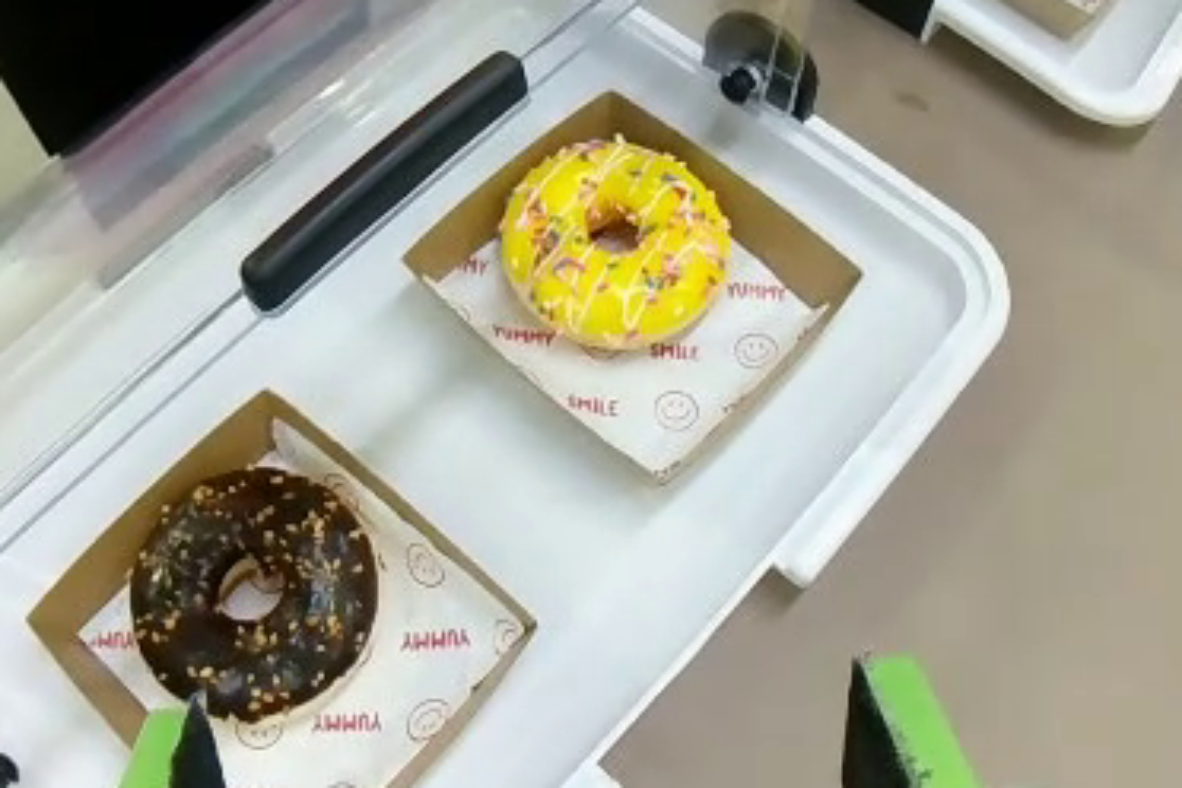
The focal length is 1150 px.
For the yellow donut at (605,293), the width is 91mm.
